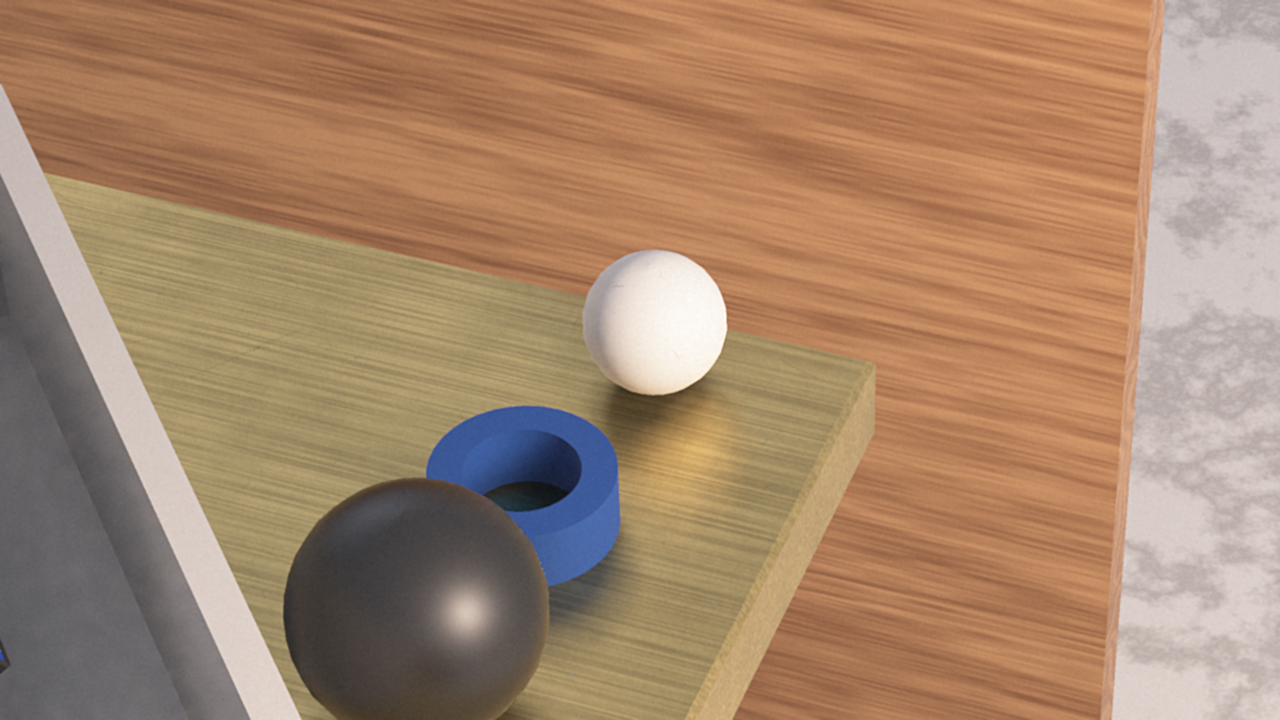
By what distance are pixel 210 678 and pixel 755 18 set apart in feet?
1.663

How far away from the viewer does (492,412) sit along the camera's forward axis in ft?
3.453

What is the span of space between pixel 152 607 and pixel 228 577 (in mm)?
77

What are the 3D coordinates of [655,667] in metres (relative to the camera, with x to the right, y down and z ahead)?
(0.004, 0.079, 1.006)

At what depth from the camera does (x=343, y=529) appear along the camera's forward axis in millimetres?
957

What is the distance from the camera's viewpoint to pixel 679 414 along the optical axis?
1.078 meters

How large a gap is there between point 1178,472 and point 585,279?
0.580 metres

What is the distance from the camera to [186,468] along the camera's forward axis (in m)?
1.067

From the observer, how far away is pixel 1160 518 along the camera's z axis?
1.960 metres

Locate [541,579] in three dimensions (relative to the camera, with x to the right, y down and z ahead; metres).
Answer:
(-0.024, 0.055, 0.970)

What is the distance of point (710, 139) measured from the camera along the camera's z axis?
1425 mm

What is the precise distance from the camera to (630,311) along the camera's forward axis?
1.058 m

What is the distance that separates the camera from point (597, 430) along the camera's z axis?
1046mm

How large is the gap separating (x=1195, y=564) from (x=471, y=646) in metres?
1.038

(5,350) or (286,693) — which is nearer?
(286,693)

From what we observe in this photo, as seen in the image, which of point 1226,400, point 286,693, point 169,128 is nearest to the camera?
point 286,693

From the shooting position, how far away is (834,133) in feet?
4.596

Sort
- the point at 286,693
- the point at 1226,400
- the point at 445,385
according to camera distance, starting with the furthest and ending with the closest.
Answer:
1. the point at 1226,400
2. the point at 445,385
3. the point at 286,693

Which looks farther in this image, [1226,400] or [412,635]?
[1226,400]

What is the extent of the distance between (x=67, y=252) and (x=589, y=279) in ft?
1.607

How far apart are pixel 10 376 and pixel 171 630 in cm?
14.5

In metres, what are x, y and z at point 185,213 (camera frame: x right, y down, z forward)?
(-0.134, -0.043, 1.150)

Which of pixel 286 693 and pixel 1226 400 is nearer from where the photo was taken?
pixel 286 693
